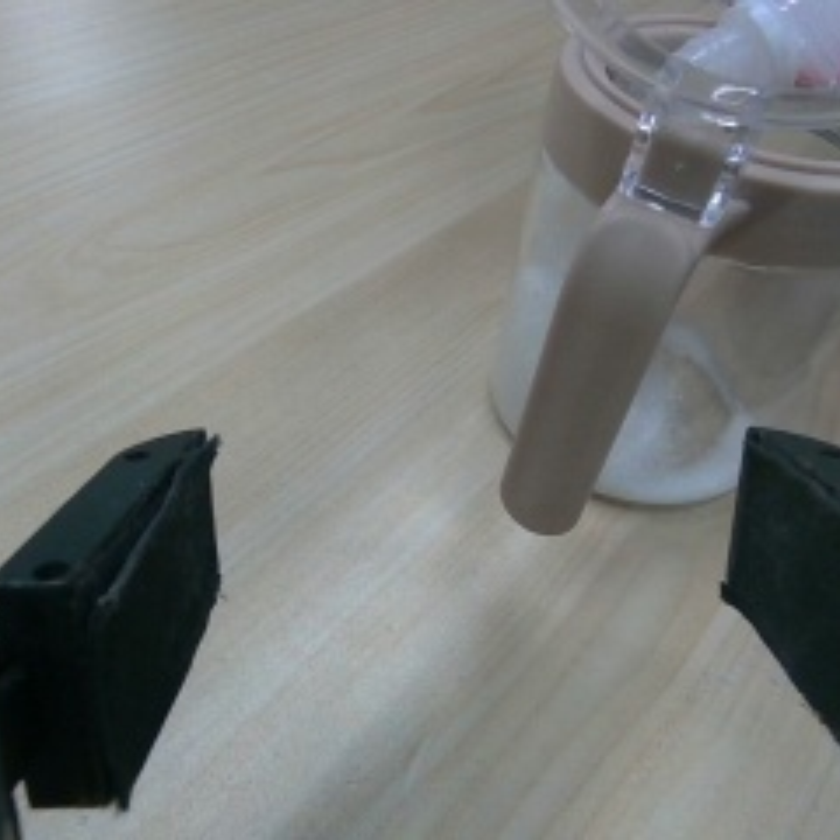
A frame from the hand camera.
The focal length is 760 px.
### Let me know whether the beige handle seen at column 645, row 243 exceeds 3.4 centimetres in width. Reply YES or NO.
NO

